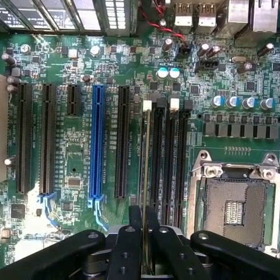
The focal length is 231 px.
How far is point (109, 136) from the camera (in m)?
0.192
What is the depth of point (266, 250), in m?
0.190
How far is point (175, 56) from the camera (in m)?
0.186
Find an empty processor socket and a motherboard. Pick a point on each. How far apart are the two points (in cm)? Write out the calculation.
Empty processor socket: at (235, 204), depth: about 18.9 cm
Motherboard: at (113, 116), depth: about 19.1 cm
Difference across the image: about 12.5 cm
Depth difference = 19.1 - 18.9 = 0.2 cm
Total distance = sqrt(difference across the image^2 + depth difference^2) = sqrt(12.5^2 + 0.2^2) = 12.5 cm
